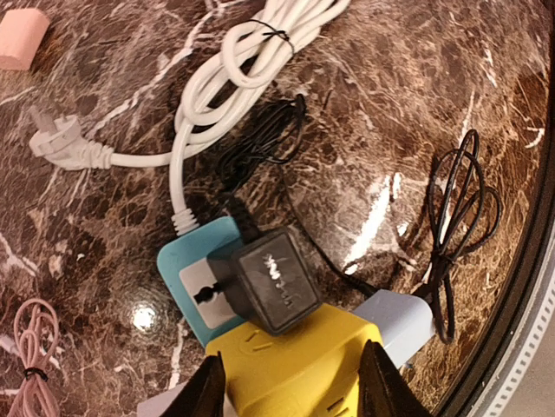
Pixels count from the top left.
**Which way should the teal socket at pixel <192, 291> slide to reach the farther side edge of the photo, left or right?
A: left B: right**
B

**Which is horizontally closer to the left edge of the image, the teal socket at pixel <192, 291> or the yellow socket block at pixel <290, 382>?
A: the yellow socket block B: the teal socket**
B

**Ranked by vertical place in the image, with rank 1 nearest the top edge, which of the yellow socket block at pixel <290, 382> or the teal socket at pixel <192, 291> has the lower-numbered rank?
A: the yellow socket block B: the teal socket**
B

**Which of the yellow socket block at pixel <290, 382> or the teal socket at pixel <192, 291> could a straight wire from the camera reach using the shorter length?
A: the teal socket B: the yellow socket block**
B

